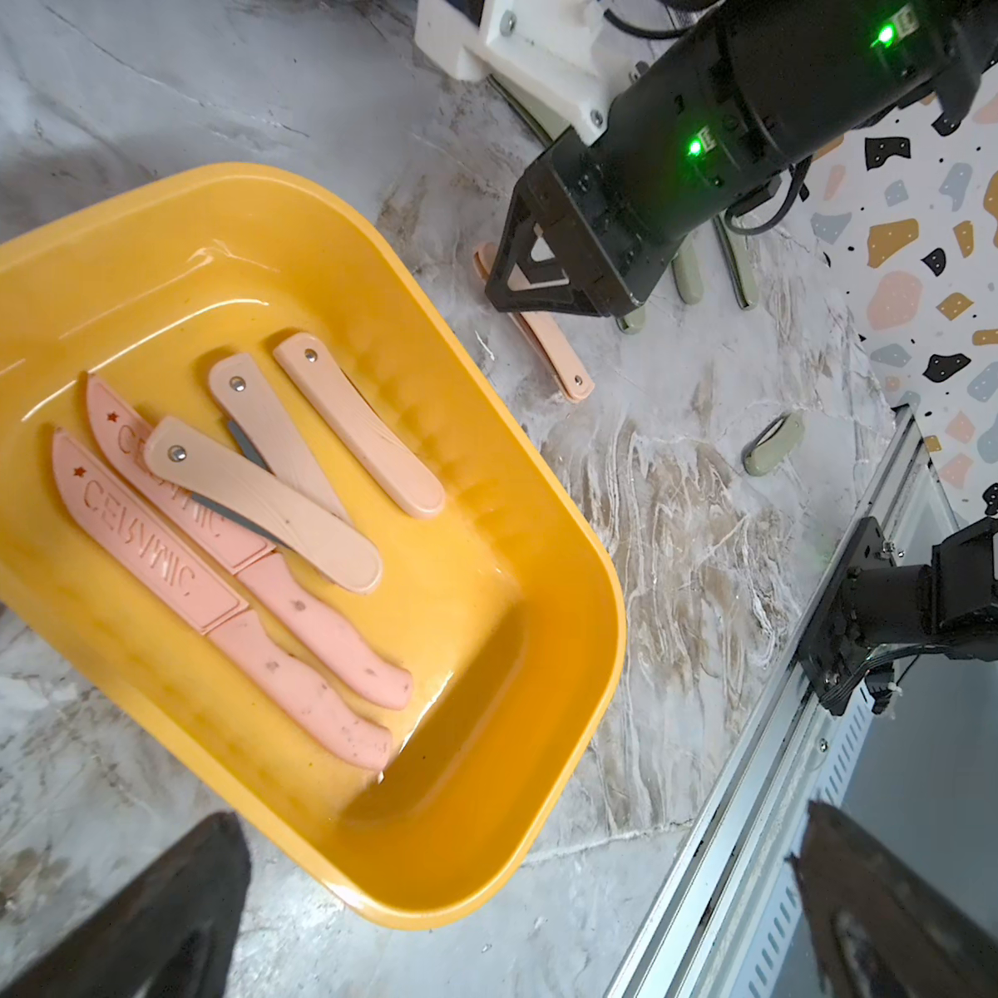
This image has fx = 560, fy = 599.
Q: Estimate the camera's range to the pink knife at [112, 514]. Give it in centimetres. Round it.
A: 20 cm
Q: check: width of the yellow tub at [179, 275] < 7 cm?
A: no
